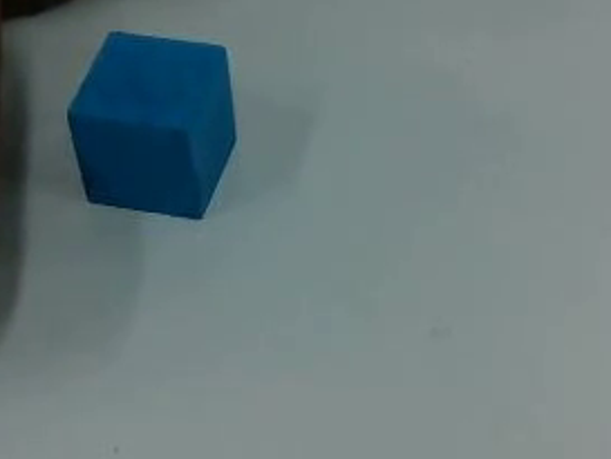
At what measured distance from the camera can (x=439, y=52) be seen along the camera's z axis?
600mm

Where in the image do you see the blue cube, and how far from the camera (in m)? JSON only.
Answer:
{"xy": [153, 124], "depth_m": 0.505}

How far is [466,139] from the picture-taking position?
0.561m

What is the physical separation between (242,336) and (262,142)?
104 millimetres

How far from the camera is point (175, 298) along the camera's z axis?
51.0 cm

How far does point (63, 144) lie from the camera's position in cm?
57.3

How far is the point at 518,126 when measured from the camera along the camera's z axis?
0.565 meters

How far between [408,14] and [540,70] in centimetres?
6.8

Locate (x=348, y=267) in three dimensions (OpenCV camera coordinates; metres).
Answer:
(0.016, 0.014, 0.517)

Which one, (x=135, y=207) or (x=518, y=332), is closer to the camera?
(x=518, y=332)

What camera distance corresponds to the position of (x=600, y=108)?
22.40 inches

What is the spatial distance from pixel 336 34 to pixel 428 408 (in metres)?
0.208

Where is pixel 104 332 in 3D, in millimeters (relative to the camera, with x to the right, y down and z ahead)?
(-75, 38, 501)

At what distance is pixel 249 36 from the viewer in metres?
0.615

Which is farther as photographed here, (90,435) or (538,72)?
(538,72)

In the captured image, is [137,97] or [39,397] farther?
[137,97]

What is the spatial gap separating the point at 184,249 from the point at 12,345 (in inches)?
3.00

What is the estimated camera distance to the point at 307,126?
573mm
